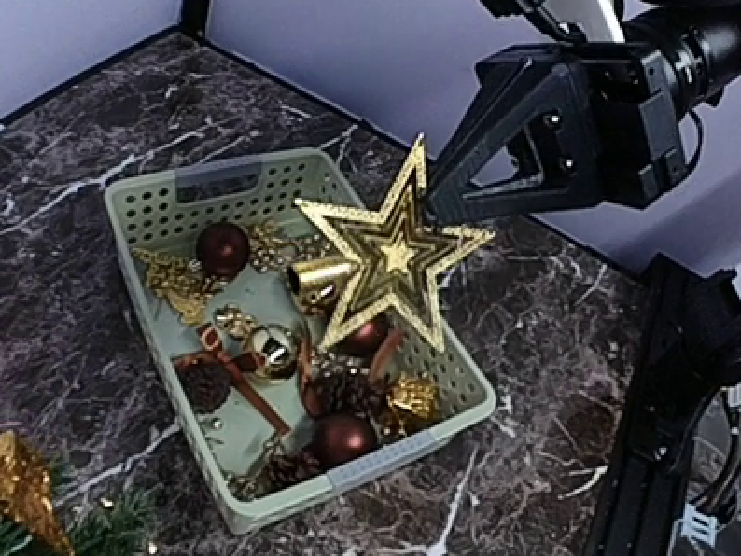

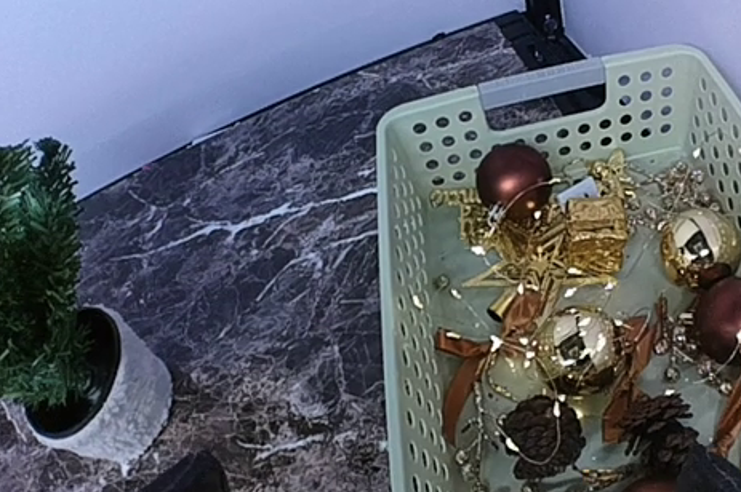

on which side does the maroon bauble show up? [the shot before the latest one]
left

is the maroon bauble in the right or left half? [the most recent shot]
right

